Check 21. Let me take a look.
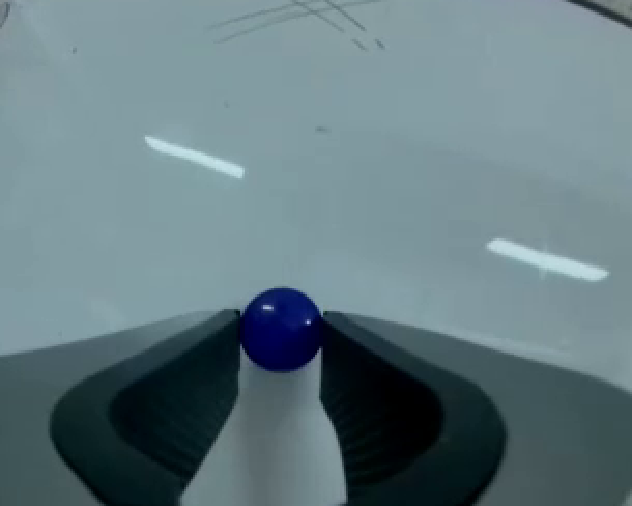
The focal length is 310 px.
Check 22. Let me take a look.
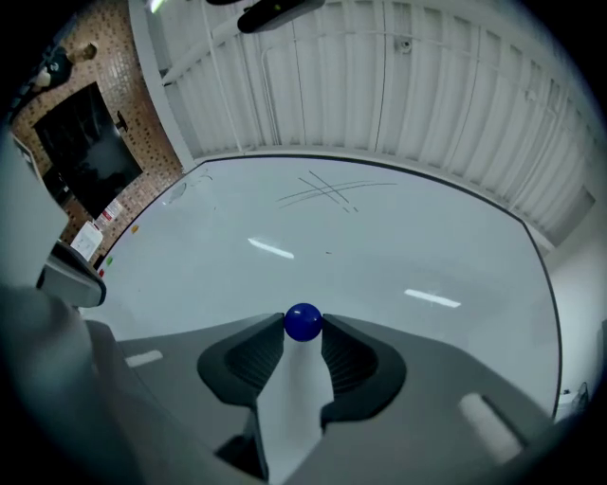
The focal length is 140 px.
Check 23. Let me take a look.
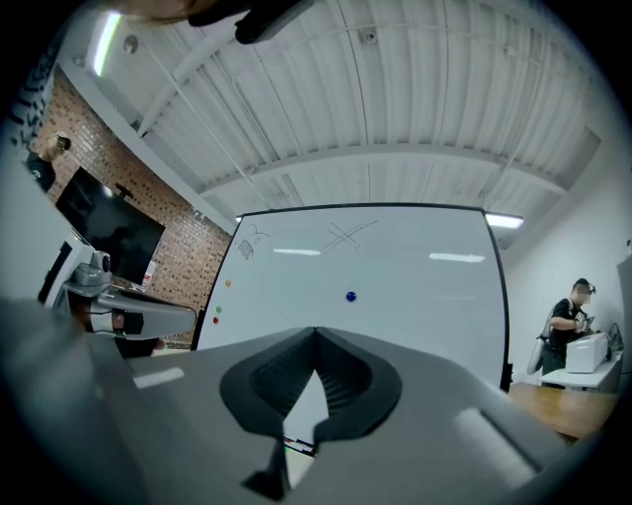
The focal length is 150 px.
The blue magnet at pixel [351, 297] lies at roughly four hundred forty-one millimetres from the camera.
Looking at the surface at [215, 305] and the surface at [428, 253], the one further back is the surface at [215, 305].
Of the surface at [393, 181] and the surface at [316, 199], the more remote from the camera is the surface at [316, 199].
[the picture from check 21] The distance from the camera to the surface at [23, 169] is one hundred forty-six millimetres.
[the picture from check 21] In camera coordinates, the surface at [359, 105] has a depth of one hundred sixty-five millimetres.
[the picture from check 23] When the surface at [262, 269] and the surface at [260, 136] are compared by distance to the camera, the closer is the surface at [262, 269].
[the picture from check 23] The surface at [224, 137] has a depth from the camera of one thousand four hundred fifty-three millimetres.
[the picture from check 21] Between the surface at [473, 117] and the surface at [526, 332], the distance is one hundred eighteen millimetres.
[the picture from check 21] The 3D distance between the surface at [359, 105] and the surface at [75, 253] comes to one hundred seventy-three millimetres.
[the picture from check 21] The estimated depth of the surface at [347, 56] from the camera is one hundred seventy-nine millimetres.
